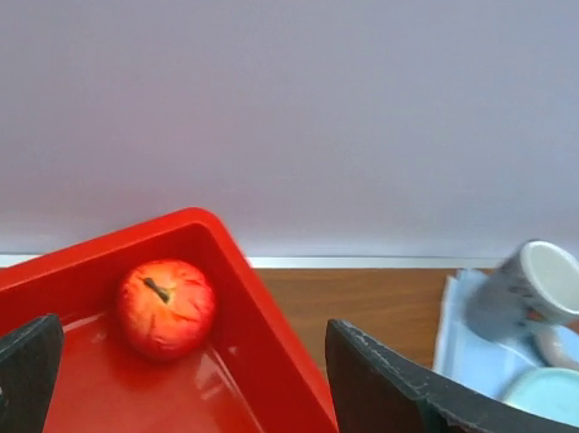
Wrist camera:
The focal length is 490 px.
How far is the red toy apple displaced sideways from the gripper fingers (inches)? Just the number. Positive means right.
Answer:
-0.9
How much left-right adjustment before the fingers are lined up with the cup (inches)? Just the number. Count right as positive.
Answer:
10.5
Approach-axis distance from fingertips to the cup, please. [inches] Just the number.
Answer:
6.1
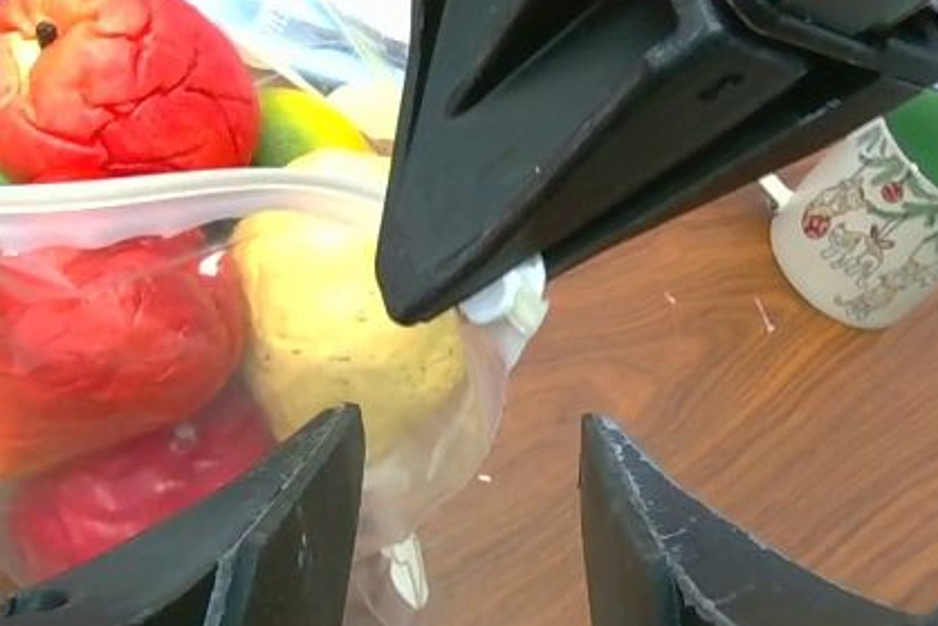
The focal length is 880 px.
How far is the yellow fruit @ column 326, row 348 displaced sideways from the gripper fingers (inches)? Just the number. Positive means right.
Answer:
-1.5
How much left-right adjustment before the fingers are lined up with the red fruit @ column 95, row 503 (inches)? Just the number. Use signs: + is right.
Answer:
-3.6
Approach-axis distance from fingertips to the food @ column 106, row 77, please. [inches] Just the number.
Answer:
3.7
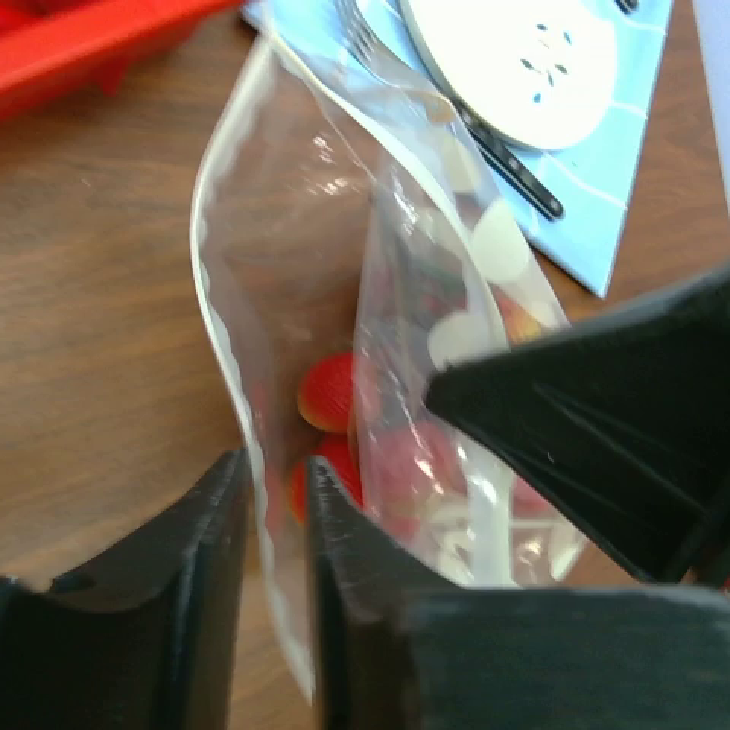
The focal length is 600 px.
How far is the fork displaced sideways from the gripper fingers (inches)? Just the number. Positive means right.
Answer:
1.7
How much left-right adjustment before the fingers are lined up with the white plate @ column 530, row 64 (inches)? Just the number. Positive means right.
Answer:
6.3
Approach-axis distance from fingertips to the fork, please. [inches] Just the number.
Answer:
10.8
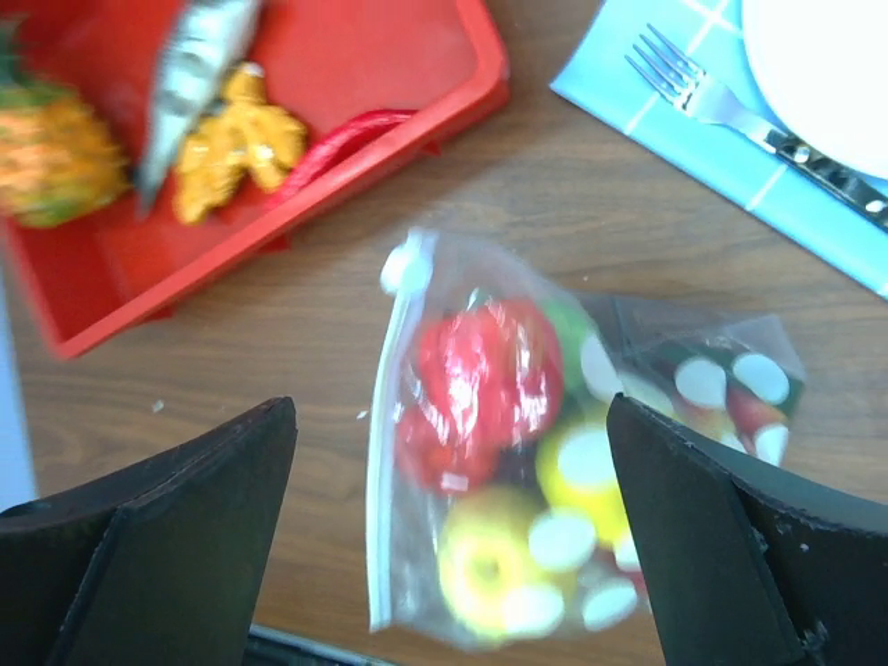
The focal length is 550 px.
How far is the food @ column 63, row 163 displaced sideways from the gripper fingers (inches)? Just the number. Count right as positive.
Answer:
-11.8
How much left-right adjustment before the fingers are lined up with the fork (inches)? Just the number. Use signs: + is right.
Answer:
5.1
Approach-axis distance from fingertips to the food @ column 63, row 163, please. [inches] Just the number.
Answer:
11.4
